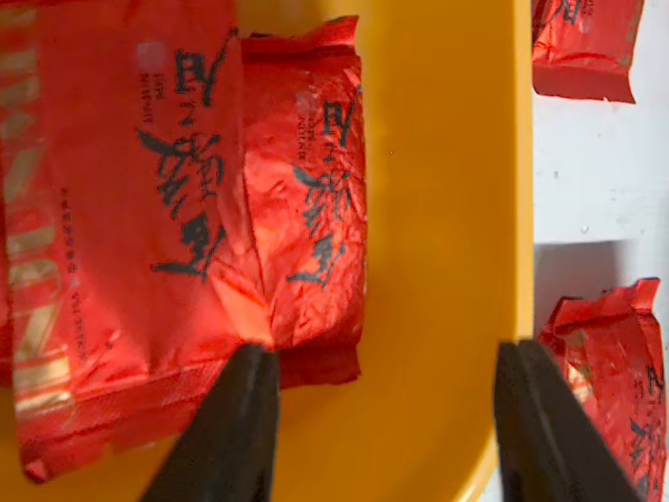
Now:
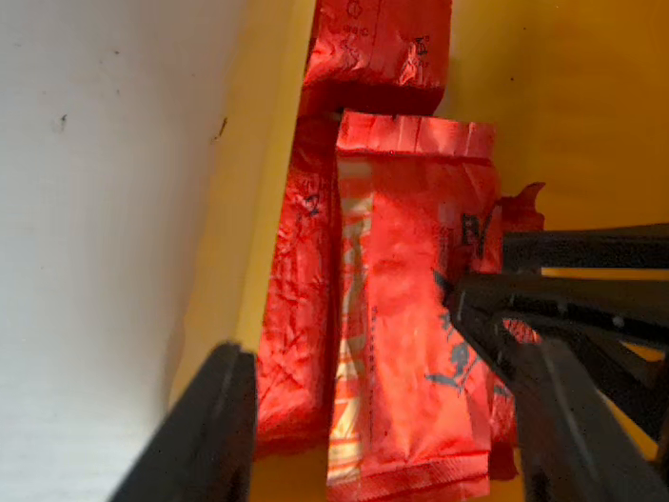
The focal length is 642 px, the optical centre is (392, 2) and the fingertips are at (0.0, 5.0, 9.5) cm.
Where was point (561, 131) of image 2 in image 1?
out of view
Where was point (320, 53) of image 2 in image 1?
out of view
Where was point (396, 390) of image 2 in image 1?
[111, 290]
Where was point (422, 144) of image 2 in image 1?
out of view
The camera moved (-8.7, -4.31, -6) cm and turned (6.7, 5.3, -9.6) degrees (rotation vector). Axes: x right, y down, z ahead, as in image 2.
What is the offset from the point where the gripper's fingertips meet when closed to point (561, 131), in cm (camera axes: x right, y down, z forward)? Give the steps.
Match in image 1: out of view, so can't triangulate
Estimated depth: about 27.1 cm
Right of the camera: about 7.2 cm
Down from the camera: about 5.1 cm
Offset = (right, down, depth) - fingertips = (7.2, 5.1, 27.1) - (0.0, 5.0, 9.5) = (7.2, 0.1, 17.6) cm
Between the fingers? no
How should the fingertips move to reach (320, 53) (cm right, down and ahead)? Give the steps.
Match in image 1: out of view, so can't triangulate
Estimated depth: about 19.6 cm
Right of the camera = (x - centre x) * depth / focal length = (320 - 392) * 19.6 / 642 = -2.2 cm
Down from the camera = (y - centre y) * depth / focal length = (53 - 2) * 19.6 / 642 = 1.6 cm
Offset = (right, down, depth) - fingertips = (-2.2, 1.6, 19.6) - (0.0, 5.0, 9.5) = (-2.2, -3.4, 10.1) cm
Between the fingers? no
